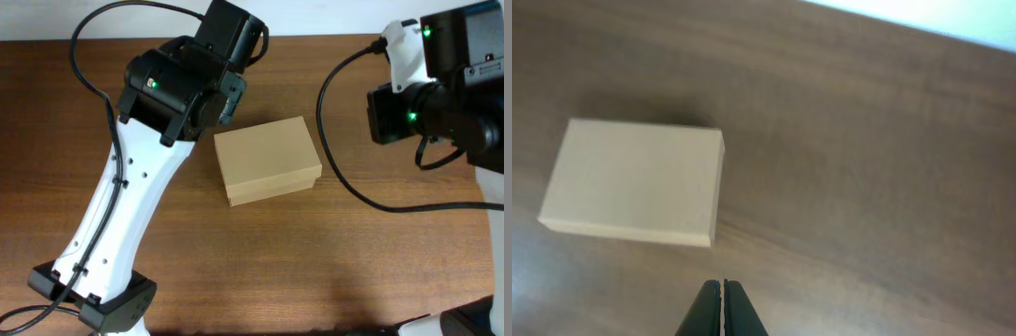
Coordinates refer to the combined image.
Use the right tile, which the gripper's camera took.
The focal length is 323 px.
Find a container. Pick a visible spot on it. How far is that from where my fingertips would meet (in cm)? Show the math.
Where the fingertips would meet: pixel (722, 295), depth ≈ 9.5 cm
Container: pixel (635, 181), depth ≈ 37.1 cm
Forward = object depth − fingertip depth = 37.1 − 9.5 = 27.6 cm
Right of the fingertips ≈ -10.1 cm
Down from the fingertips ≈ -3.1 cm
Straight-line distance = √(forward² + right² + down²) = √(27.6² + (-10.1)² + (-3.1)²) = 29.6 cm
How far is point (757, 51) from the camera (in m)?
0.532
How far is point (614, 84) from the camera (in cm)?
52.9
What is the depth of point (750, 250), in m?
0.468
